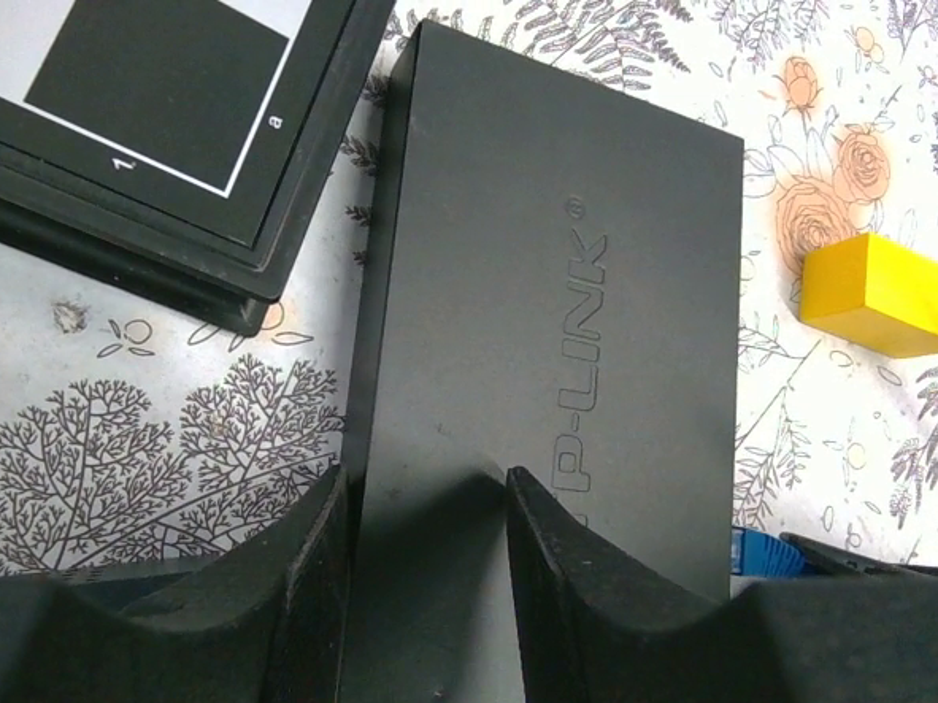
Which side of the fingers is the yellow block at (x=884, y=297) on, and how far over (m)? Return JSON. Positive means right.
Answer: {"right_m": 0.138}
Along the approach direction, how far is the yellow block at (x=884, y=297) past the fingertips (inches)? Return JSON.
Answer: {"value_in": 2.9}
